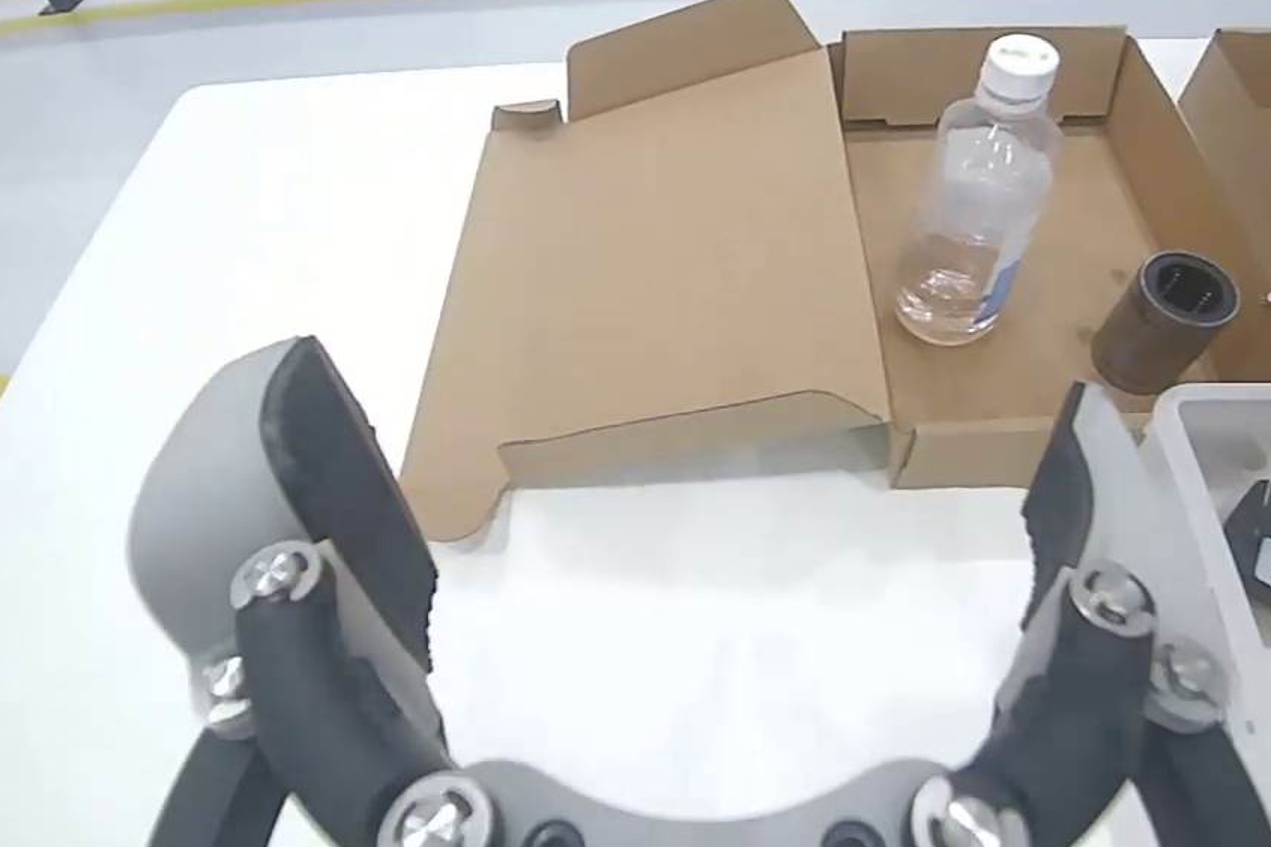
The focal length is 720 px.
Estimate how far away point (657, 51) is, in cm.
52.5
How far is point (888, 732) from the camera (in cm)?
32.5
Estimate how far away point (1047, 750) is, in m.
0.07
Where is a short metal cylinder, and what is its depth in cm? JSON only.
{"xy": [1180, 298], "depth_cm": 38.7}
